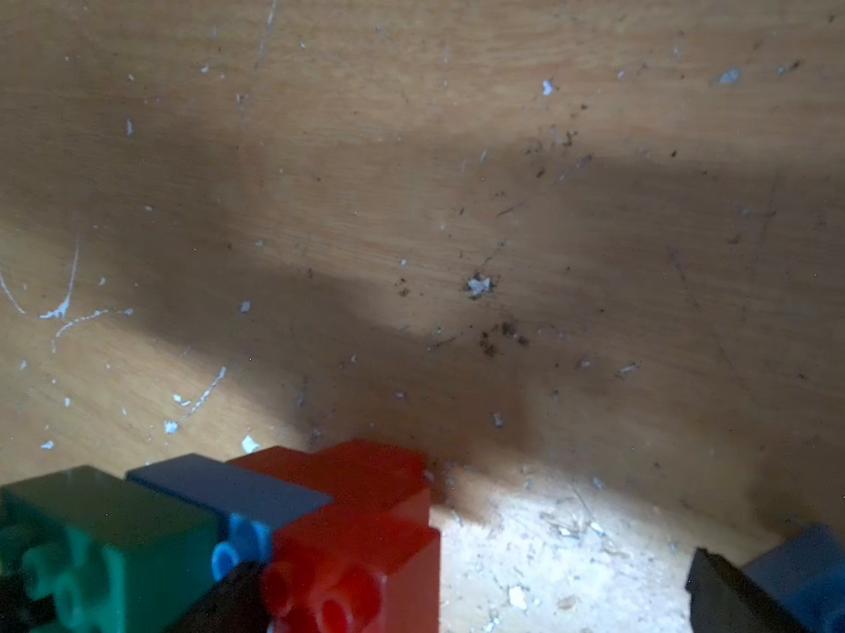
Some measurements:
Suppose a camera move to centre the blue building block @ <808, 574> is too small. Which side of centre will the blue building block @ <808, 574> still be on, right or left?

Right

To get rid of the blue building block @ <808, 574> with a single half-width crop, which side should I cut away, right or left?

Right

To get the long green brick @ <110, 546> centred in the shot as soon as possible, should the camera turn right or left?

Left

